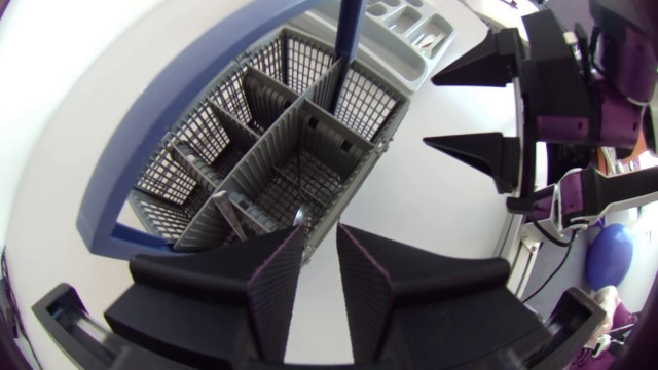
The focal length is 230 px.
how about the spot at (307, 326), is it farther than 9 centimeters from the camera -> yep
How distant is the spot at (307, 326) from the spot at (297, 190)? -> 16.4 centimeters
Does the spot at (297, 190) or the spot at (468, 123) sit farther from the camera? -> the spot at (468, 123)
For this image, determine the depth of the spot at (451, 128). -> 33.1 centimeters
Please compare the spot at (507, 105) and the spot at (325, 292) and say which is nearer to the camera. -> the spot at (325, 292)
